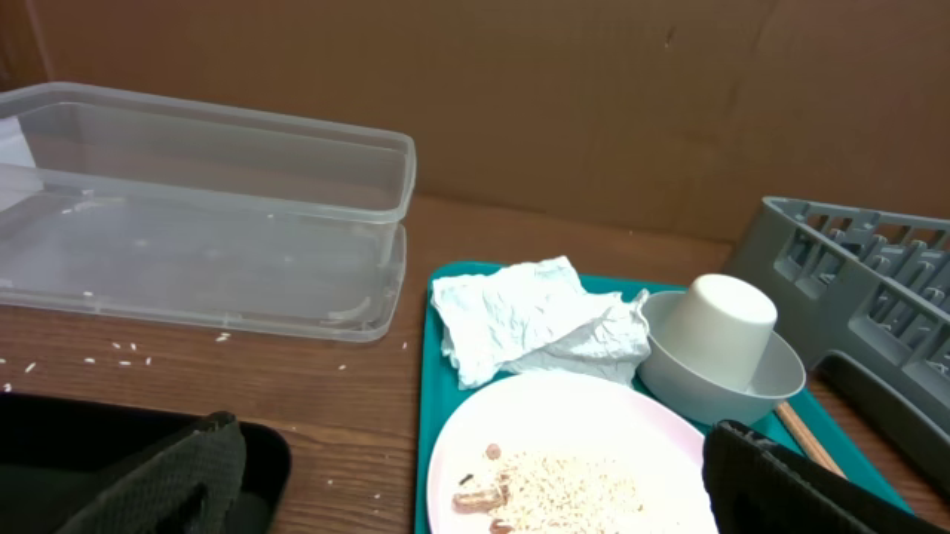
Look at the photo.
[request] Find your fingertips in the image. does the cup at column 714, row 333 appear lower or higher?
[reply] In the image, the cup at column 714, row 333 appears higher than the fingertips.
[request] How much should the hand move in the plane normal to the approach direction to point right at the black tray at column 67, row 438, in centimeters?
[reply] Go 19.4 centimeters to the left and 9.9 centimeters down.
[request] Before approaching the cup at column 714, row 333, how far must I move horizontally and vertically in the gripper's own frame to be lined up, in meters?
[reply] In the gripper frame, pointing the fingers straight at the cup at column 714, row 333 calls for a shift of 0.159 meters to the right and 0.109 meters down.
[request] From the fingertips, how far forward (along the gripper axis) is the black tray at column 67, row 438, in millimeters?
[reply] Something like 96 millimeters.
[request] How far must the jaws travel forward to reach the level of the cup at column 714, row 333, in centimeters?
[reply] It's 20.1 centimeters.
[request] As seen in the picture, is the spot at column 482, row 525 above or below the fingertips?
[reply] The spot at column 482, row 525 appears below the fingertips in the picture.
